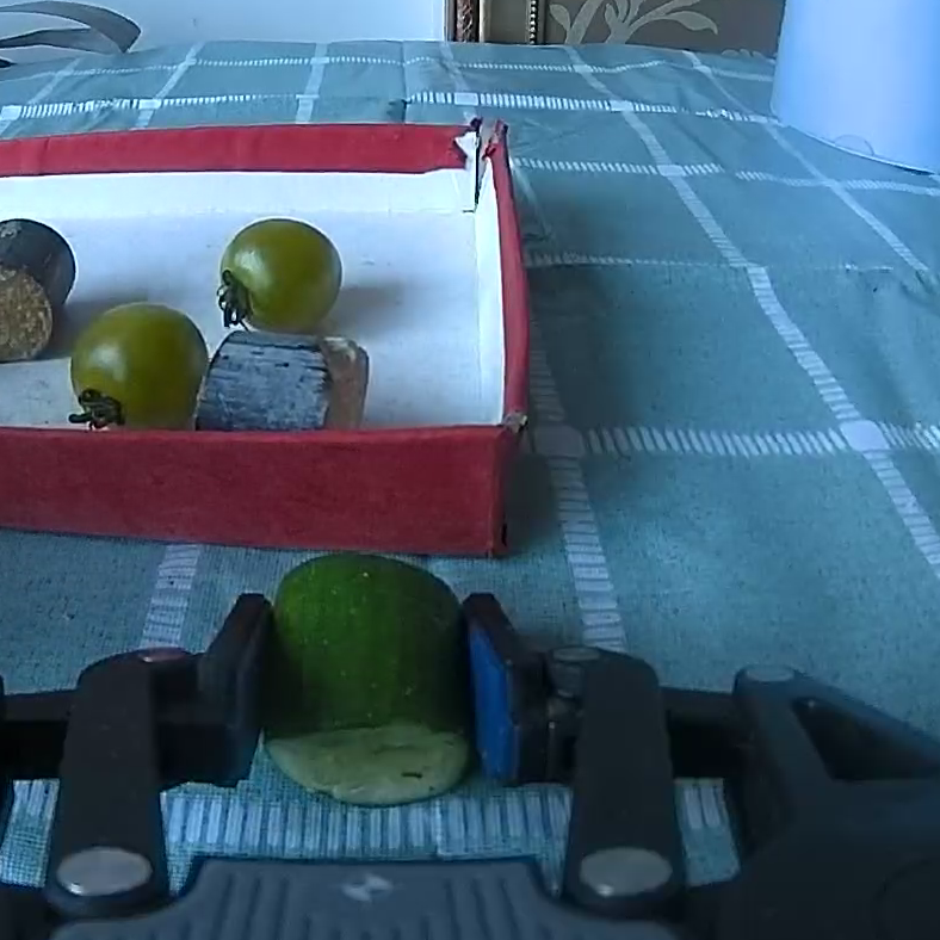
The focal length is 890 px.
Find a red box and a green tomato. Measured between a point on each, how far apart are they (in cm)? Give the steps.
Red box: at (406, 198), depth ≈ 33.0 cm
Green tomato: at (279, 273), depth ≈ 24.7 cm
Gap across the image ≈ 5.7 cm
Depth gap = 33.0 - 24.7 = 8.3 cm
Distance = √(gap across the image² + depth gap²) = √(5.7² + 8.3²) = 10.1 cm
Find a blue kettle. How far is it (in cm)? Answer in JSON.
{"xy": [903, 63], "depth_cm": 40.3}
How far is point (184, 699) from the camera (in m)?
0.09
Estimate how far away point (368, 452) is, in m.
0.17
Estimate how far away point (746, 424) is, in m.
0.23
